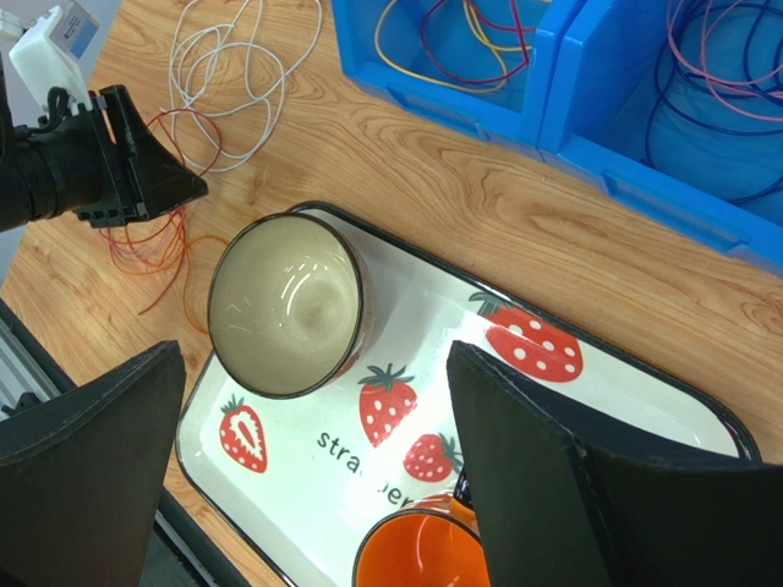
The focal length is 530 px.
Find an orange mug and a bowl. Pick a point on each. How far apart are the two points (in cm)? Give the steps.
Orange mug: pixel (422, 547), depth ≈ 34.6 cm
Bowl: pixel (288, 302), depth ≈ 42.2 cm
Offset in the image plane ≈ 18.5 cm
Depth offset = 42.2 - 34.6 = 7.6 cm
Total distance = sqrt(offset in the image plane^2 + depth offset^2) = sqrt(18.5^2 + 7.6^2) = 20.0 cm
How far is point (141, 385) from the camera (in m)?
0.114
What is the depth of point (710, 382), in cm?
29.1
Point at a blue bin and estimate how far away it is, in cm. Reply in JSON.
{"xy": [781, 231], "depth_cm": 24.0}
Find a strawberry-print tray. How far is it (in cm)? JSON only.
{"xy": [306, 465], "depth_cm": 41.3}
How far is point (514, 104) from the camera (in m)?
0.361
